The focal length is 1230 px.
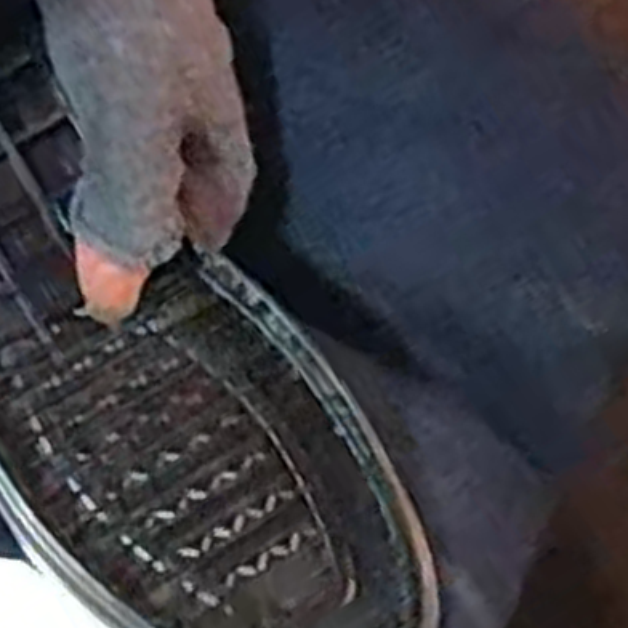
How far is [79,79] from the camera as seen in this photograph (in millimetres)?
382

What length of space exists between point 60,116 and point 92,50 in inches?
1.76

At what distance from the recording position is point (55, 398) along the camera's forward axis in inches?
15.45

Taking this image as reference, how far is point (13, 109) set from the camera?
41.1 centimetres

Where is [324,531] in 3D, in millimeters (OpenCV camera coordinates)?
(3, 69, 387)

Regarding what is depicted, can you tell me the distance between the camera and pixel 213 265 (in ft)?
1.327

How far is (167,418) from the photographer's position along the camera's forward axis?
39.6 centimetres

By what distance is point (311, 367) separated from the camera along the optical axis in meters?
0.402

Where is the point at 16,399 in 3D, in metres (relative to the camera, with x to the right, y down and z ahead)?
(-0.096, 0.027, 0.390)

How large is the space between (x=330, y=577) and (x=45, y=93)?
0.185 m

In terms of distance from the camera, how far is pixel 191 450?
0.392m

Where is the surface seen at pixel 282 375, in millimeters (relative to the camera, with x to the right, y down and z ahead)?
(-10, 20, 402)

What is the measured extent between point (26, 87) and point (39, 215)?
43 millimetres

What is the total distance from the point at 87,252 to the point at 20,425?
60 mm

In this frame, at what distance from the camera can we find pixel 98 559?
374 millimetres

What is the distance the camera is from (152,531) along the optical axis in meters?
0.381

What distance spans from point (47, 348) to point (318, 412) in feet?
0.298
